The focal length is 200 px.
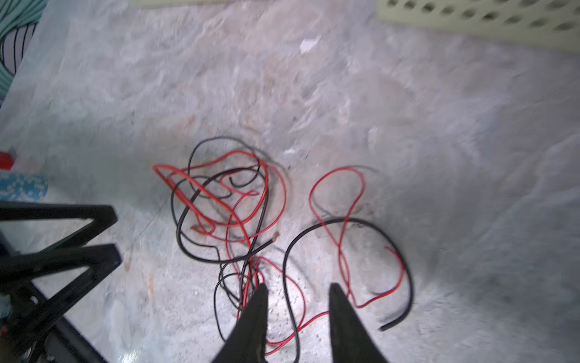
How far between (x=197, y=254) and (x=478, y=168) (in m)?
0.28

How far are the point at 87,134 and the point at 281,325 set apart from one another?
0.37 meters

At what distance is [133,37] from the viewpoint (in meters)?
0.31

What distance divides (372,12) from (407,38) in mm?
47

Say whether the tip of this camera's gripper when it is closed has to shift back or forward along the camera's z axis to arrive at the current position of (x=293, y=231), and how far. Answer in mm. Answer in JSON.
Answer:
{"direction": "forward", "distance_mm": 103}

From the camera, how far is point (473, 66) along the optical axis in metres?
0.18

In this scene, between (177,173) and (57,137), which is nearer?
(177,173)

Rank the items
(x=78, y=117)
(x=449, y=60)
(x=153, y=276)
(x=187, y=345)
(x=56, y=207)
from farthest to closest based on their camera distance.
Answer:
(x=78, y=117) > (x=153, y=276) > (x=187, y=345) > (x=449, y=60) > (x=56, y=207)

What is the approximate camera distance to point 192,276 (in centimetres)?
22.0

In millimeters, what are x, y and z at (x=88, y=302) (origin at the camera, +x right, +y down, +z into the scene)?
(-263, 144, 255)

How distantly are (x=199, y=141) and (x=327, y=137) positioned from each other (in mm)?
154

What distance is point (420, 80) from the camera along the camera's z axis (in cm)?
18.6

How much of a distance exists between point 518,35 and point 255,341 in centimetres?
26.0

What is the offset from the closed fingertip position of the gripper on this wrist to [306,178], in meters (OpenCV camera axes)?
(0.010, -0.051, 0.107)

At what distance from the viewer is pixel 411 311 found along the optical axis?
16.2 centimetres

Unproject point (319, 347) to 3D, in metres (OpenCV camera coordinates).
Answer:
(0.019, 0.136, 0.176)

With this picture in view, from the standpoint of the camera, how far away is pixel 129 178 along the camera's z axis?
266 millimetres

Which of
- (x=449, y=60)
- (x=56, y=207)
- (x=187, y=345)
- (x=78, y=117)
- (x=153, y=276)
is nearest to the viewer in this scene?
(x=56, y=207)

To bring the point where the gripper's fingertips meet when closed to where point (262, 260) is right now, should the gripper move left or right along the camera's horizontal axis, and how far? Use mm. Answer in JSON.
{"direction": "left", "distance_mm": 34}

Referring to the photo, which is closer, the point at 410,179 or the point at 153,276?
the point at 410,179

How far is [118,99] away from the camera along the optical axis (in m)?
0.30

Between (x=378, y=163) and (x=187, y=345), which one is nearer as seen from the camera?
(x=378, y=163)

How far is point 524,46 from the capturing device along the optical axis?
16.7 cm

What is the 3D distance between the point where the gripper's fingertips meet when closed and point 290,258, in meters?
0.10

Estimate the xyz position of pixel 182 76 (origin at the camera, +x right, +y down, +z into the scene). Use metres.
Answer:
(-0.152, -0.126, 0.267)

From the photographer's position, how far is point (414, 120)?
18.2cm

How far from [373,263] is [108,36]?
19.06 inches
